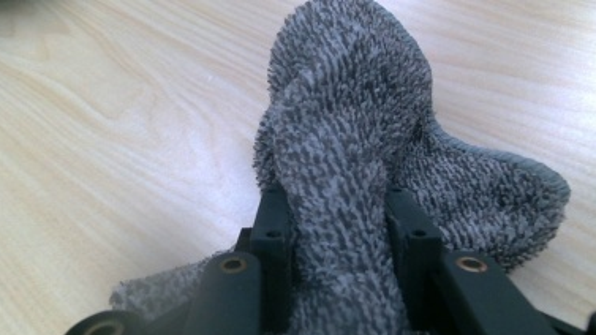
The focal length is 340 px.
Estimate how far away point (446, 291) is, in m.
0.06
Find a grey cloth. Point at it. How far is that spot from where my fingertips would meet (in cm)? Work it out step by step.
Where the fingertips would meet: at (330, 209), depth ≈ 11.2 cm
Grey cloth: at (353, 139), depth ≈ 8.6 cm
Forward = object depth - fingertip depth = 8.6 - 11.2 = -2.6 cm
Right of the fingertips ≈ 0.4 cm
Down from the fingertips ≈ -1.9 cm
Straight-line distance = sqrt(forward^2 + right^2 + down^2) = sqrt((-2.6)^2 + 0.4^2 + (-1.9)^2) = 3.2 cm
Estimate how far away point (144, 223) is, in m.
0.13
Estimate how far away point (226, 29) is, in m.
0.20
